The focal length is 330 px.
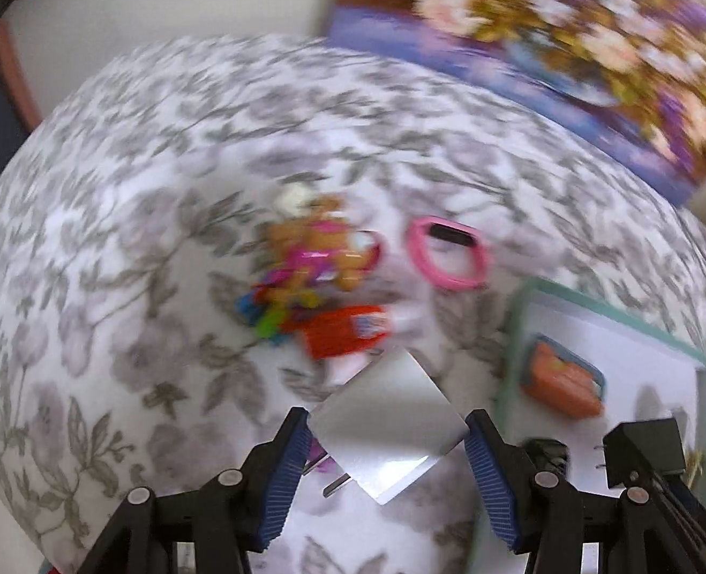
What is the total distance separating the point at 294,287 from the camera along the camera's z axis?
0.570ft

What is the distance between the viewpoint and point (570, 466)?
169mm

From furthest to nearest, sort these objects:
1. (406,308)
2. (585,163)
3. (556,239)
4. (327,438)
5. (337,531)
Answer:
1. (585,163)
2. (556,239)
3. (406,308)
4. (337,531)
5. (327,438)

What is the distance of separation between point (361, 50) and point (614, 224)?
38.8 cm

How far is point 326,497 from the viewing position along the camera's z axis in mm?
147

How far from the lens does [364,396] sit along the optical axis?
0.10 meters

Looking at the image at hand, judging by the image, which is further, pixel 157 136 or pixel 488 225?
pixel 157 136

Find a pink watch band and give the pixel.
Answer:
[449,261]

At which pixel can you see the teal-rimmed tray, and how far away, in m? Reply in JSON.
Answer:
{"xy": [615, 314], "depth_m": 0.198}

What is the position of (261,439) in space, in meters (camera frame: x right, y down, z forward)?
(-0.057, 0.089, 0.176)

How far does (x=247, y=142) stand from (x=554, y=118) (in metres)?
0.38

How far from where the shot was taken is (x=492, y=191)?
0.27 m

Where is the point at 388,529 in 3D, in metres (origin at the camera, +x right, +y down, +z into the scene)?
(0.018, 0.142, 0.156)

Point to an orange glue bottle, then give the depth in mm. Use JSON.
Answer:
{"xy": [347, 328], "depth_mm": 189}

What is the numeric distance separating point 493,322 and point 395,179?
139 mm

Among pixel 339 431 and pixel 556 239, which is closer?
pixel 339 431

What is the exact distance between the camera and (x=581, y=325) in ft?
0.71

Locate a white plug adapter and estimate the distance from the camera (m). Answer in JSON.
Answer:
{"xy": [387, 432], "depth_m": 0.093}

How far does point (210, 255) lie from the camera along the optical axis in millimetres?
227

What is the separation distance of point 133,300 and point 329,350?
15.7 centimetres

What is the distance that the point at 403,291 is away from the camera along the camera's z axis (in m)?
0.22
